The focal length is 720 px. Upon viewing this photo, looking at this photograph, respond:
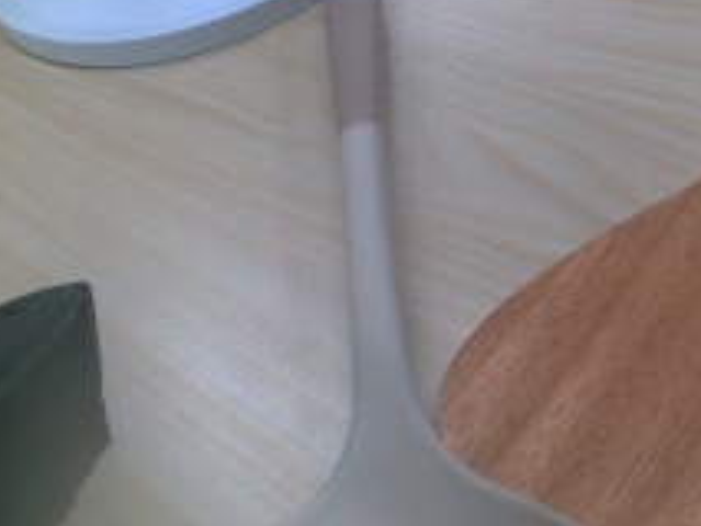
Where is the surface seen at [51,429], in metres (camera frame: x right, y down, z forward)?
(-0.032, 0.018, 0.077)

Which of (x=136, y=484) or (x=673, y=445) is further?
(x=136, y=484)

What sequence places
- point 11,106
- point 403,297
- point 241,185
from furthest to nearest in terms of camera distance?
point 11,106 > point 241,185 > point 403,297

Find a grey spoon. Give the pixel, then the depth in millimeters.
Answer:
(383,415), 184 millimeters

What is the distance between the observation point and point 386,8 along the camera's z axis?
293mm

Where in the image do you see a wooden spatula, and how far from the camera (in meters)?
(679, 350), 0.177 meters

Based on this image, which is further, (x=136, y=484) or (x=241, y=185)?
(x=241, y=185)

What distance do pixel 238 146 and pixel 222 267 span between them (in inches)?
2.15

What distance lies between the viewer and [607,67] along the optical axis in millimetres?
250

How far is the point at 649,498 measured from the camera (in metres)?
0.16

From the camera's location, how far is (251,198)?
0.24 meters

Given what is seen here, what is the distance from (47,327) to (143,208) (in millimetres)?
177

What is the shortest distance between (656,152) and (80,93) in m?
0.22

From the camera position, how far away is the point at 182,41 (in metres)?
0.29

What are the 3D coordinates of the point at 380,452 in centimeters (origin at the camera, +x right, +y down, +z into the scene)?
(0.7, 4.7, 17.8)

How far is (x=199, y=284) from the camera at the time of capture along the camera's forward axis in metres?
0.23

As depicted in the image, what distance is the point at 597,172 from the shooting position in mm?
224

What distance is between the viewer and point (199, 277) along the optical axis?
8.94 inches
